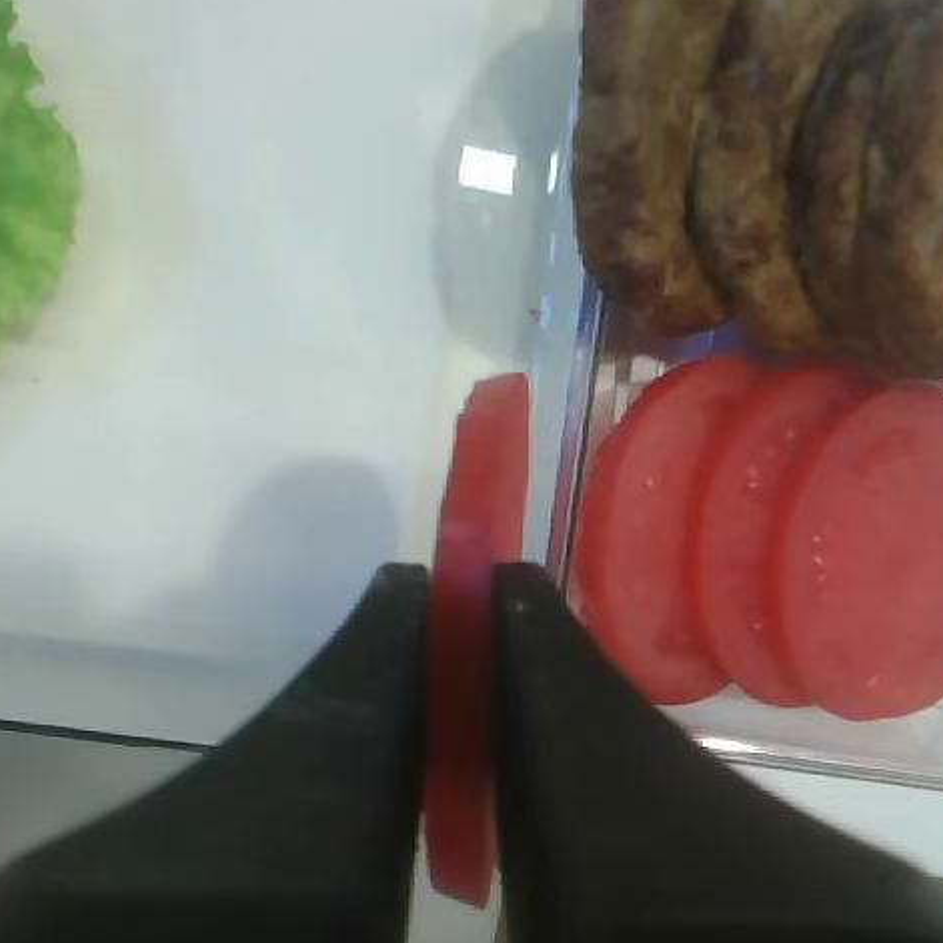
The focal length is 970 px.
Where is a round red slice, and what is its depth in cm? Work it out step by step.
Position in the image: (745, 467)
Edge pixels: (732, 679), (799, 370)
Apparent size = sqrt((799 - 732)^2 + (679 - 370)^2) = 316 px
Real size ≈ 7.3 cm
Distance = focal length * real size / apparent size = 970 * 7.3 / 316 = 22.4 cm
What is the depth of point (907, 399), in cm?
23.4
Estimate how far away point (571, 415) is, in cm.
24.8
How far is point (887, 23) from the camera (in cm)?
20.0
